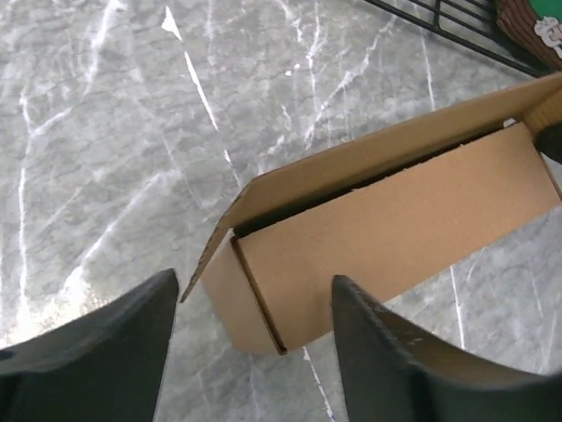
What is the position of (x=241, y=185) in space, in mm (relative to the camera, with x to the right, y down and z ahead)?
(-26, -17, 283)

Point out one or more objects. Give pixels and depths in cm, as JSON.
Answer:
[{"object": "box", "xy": [390, 235], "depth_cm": 18.9}]

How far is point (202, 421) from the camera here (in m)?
0.233

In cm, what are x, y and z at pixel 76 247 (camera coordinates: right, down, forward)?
(-11.9, 2.1, 24.0)

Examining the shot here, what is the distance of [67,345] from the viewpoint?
8.0 cm

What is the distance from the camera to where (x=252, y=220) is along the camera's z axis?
6.77 inches

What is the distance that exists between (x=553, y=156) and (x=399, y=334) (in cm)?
18.8

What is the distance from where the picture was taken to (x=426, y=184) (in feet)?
0.663

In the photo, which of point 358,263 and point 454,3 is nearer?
point 358,263

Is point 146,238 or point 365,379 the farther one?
point 146,238

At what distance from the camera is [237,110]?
297 mm

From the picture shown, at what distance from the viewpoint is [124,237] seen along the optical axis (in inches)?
9.84

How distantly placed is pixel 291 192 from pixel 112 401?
98mm

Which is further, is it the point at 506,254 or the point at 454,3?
the point at 454,3

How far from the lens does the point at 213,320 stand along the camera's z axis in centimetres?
25.1

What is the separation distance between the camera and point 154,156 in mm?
270

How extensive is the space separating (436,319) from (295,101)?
0.611 ft

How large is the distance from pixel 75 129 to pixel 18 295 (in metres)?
0.105
